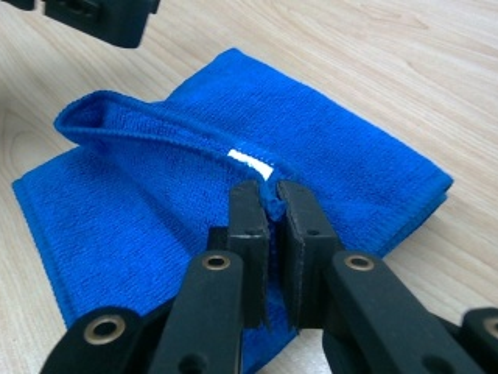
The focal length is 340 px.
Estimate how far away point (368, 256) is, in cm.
6.9
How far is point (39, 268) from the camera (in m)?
0.156
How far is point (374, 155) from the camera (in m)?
0.132
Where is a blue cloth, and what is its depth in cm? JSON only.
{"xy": [125, 200], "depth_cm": 14.6}
